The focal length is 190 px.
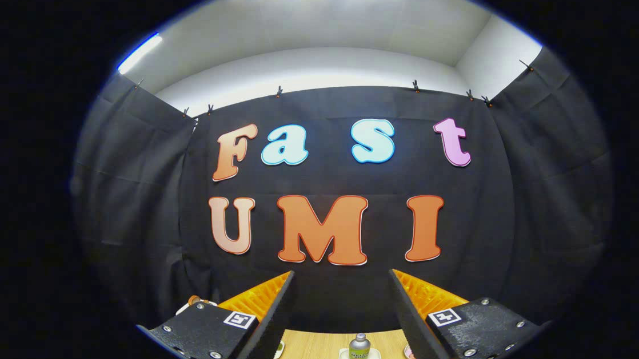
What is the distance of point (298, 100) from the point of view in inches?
35.30

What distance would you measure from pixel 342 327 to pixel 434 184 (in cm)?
82.0

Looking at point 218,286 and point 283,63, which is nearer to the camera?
point 218,286

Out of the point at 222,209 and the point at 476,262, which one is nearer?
the point at 476,262

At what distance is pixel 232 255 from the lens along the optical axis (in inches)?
30.00

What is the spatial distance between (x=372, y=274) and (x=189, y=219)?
0.973 metres

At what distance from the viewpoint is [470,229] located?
559mm

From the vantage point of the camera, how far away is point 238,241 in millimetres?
765

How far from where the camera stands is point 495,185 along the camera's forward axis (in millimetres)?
561

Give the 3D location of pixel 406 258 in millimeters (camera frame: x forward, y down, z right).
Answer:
(596, 341, 324)

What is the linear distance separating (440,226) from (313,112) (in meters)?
0.803

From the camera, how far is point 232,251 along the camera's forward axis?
2.505 ft

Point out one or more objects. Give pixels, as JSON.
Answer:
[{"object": "small grey bottle", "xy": [359, 349]}]

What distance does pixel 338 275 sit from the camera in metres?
0.636

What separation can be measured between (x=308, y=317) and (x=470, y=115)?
1.383 metres

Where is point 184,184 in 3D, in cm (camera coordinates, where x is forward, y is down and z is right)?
(87.3, 0.9, -77.8)

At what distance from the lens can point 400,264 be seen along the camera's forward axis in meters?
0.595

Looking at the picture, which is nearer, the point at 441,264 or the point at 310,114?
the point at 441,264
